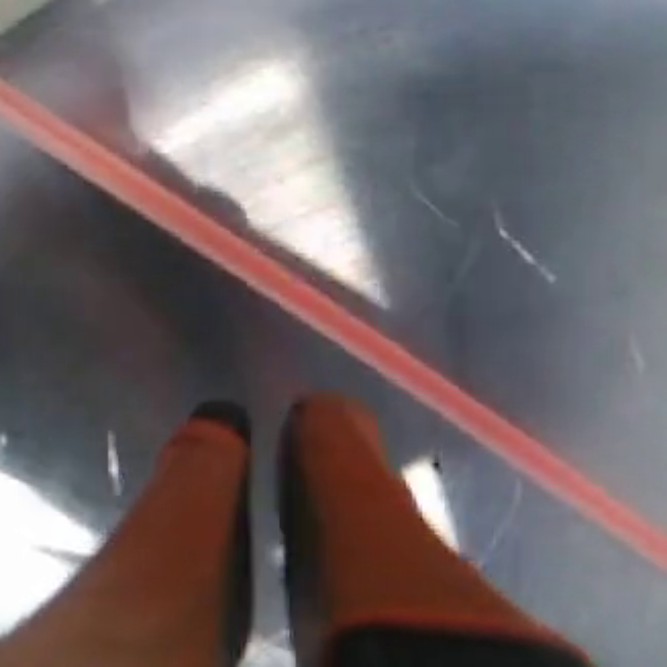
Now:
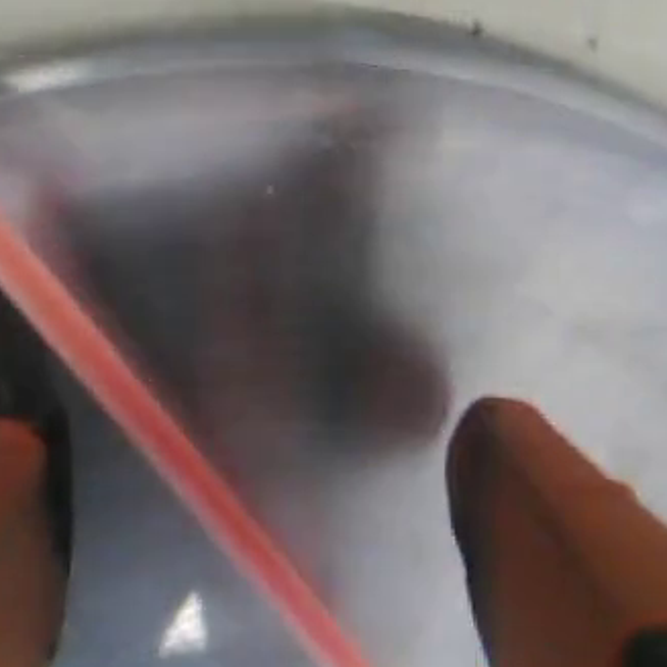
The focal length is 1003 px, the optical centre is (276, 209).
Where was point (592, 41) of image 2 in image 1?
out of view
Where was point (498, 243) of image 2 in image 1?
[478, 27]
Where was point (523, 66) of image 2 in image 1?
out of view
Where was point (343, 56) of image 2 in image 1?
out of view
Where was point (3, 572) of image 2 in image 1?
on the gripper
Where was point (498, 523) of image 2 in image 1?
on the gripper
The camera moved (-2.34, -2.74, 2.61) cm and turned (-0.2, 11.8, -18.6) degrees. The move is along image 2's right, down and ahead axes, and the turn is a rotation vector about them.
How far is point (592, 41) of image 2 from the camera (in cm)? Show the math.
Same point in image 1: out of view, so can't triangulate
Depth by eye ≈ 14.7 cm
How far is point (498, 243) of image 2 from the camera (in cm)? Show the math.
Same point in image 1: (478, 27)
Lens distortion: small
Corrected for the turn = (478, 27) rotated by (0.2, -11.8, 18.6) degrees = (319, 67)
Shift in x = 319 − 498 = -179 px
Pixels from centre = 319 − 276 = 43 px
Depth = (focal length × move right − pixels from centre × move ahead) ÷ shift = (1003 × (-2.34) − 43 × 2.61) ÷ (-179) = (-2347.02 − 112.23) ÷ (-179) = -2459.25 ÷ (-179) = 13.7 cm
